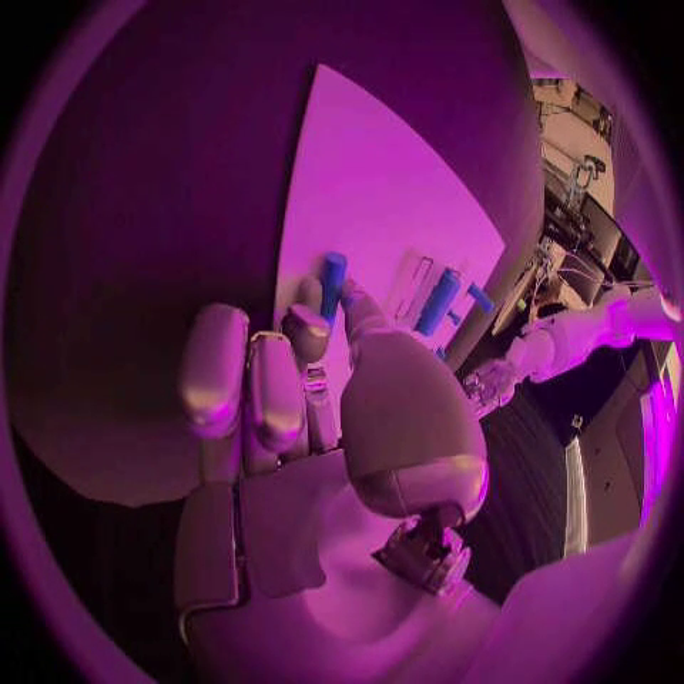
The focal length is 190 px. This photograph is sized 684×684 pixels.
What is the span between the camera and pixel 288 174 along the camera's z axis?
0.082 metres

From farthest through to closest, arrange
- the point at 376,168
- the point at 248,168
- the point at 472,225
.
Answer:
the point at 472,225, the point at 376,168, the point at 248,168

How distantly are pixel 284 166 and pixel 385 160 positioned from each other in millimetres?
62

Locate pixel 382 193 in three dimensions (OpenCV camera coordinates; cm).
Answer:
(2.9, -7.8, 11.0)

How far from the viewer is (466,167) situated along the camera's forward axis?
0.418ft

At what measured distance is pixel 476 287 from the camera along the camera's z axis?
247 millimetres

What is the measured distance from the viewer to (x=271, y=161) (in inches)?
2.90

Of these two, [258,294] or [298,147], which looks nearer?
[298,147]

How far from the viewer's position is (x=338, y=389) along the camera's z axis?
0.230 meters

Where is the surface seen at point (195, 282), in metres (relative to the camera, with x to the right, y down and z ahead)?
(-0.078, -0.026, 0.086)

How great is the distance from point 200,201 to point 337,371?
0.170 metres

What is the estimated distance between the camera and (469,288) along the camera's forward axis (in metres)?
0.256

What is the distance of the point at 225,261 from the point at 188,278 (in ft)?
0.073

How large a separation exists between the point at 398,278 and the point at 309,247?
0.305 feet

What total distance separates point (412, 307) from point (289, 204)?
0.475ft

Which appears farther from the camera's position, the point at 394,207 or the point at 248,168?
the point at 394,207

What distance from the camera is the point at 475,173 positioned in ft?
0.446

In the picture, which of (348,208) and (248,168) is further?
(348,208)

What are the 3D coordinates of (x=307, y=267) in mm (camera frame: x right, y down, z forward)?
(-19, -37, 116)

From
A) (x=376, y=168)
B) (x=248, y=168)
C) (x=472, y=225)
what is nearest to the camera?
(x=248, y=168)

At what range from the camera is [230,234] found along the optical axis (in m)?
0.083

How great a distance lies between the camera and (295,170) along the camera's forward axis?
0.261ft
